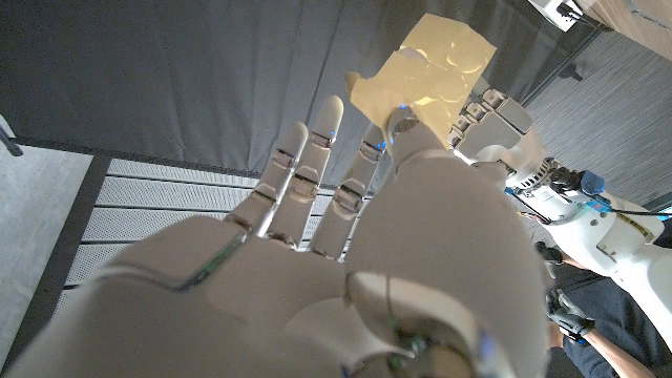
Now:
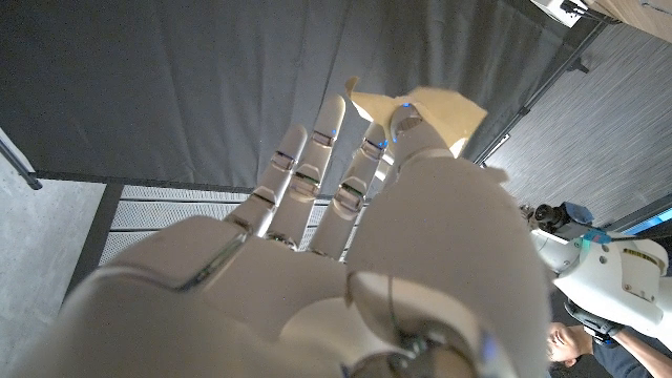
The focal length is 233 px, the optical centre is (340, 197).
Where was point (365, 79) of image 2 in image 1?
[363, 66]
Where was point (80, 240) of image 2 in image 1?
[63, 214]
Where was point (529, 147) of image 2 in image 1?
hidden
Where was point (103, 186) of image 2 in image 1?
[89, 158]
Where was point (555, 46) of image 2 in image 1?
[549, 50]
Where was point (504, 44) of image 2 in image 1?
[501, 43]
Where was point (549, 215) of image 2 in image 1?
moved
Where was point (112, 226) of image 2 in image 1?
[98, 201]
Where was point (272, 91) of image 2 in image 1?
[267, 72]
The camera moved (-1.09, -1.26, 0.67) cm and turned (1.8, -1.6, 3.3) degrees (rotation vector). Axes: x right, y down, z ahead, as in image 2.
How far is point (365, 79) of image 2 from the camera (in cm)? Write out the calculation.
In image 1: (363, 66)
Lens distortion: small, but non-square pixels can throw off triangulation
Depth by eye ≈ 68.8 cm
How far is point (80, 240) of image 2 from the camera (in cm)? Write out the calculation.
In image 1: (63, 214)
Lens distortion: small
With the camera's turn undone = (63, 214) rotated by (-1.8, 1.6, -3.3) degrees = (79, 236)
Shift in y = 236 - 240 = -4 px, too small to triangulate
Depth by eye ≈ 118.1 cm
